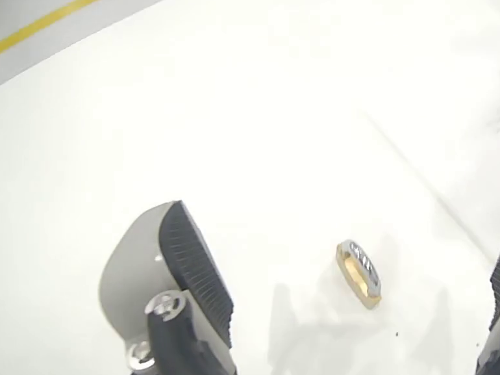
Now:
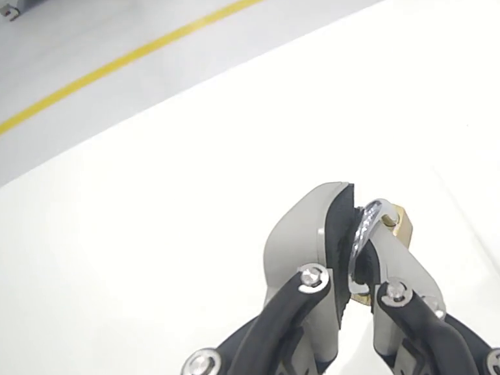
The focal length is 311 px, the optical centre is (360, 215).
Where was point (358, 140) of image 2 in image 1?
[278, 90]
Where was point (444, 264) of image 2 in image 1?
[388, 205]
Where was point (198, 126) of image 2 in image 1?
[78, 91]
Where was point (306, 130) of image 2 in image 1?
[215, 83]
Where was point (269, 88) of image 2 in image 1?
[164, 41]
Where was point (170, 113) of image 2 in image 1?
[40, 80]
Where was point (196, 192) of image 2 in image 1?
[85, 167]
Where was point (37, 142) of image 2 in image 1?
out of view
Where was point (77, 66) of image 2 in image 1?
out of view
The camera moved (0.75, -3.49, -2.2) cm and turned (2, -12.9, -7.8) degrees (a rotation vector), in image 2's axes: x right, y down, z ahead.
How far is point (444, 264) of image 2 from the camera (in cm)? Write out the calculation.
Match in image 1: (388, 205)
Lens distortion: small
Without the rotation = (388, 205) rotated by (-2, 12.9, 7.8) degrees = (461, 225)
Disparity in y = 225 - 264 = -39 px
Pixels from centre = 225 - 215 = 10 px
Depth = (focal length · move down - pixels from centre · move ahead) / disparity = (311 · (-3.49) - 10 · (-2.2)) / (-39) = (-1085.39 - (-22)) / (-39) = -1063.39 / (-39) = 27.3 cm
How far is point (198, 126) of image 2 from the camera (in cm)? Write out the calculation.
Match in image 1: (78, 91)
Lens distortion: too large to triangulate
Depth ≈ 35.9 cm
